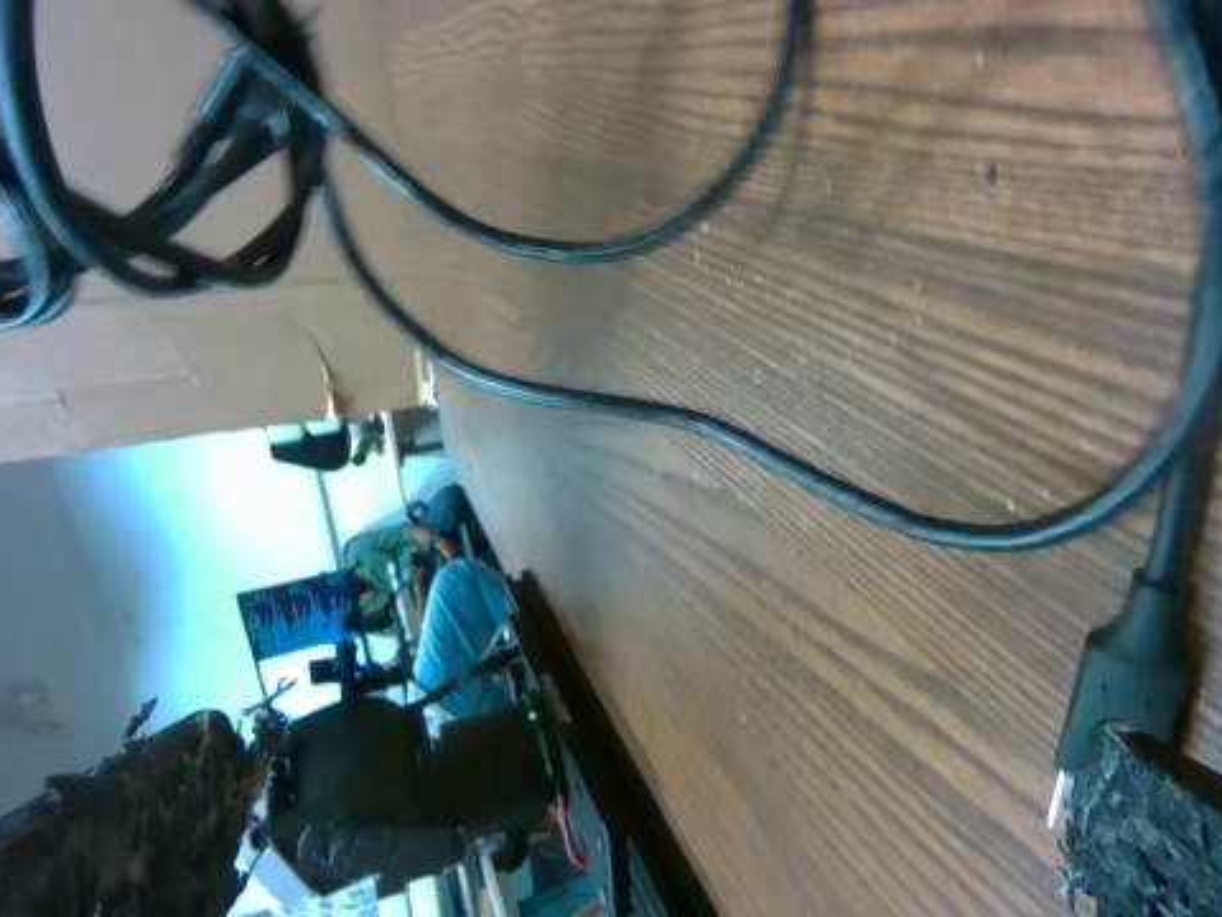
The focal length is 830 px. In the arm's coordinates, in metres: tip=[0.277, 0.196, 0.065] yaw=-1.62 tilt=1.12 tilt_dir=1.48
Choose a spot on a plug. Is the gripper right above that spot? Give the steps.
Plug: pixel (1134, 673)
Spot straight below the gripper: (1130, 602)
Error right in the picture ~ 0.003 m
Error up in the picture ~ -0.010 m
Picture right, in the arm's axes = (cos(yaw), sin(yaw)) = (cos(-1.62), sin(-1.62)) = (-0.049, -0.999)
Picture up, in the arm's axes = (-sin(yaw), cos(yaw)) = (0.999, -0.049)
Move = error right * picture right + error up * picture up = 0.003 * (-0.049, -0.999) + (-0.010) * (0.999, -0.049) = (-0.010, -0.003) m
New position = tip + move = (0.277, 0.196) + (-0.010, -0.003) = (0.267, 0.193) m
Distance to move = sqrt((-0.010)**2 + (-0.003)**2) = 0.010 m
Lined up (within 0.02 m)? 0.010 < 0.02, so yes
